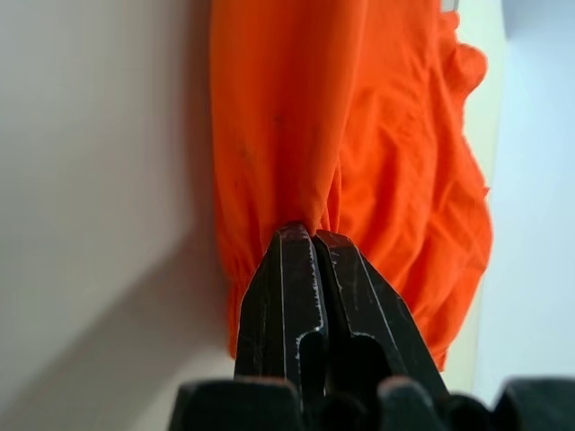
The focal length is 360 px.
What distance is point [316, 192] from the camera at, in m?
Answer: Roughly 0.086 meters
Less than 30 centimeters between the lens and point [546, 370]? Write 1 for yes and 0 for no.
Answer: 0
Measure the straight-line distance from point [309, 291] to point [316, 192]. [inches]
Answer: Roughly 1.2 inches
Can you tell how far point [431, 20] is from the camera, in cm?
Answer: Roughly 20.5 centimeters
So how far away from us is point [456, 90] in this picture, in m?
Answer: Roughly 0.256 meters
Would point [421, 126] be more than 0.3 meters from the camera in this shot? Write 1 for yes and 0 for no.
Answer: 0
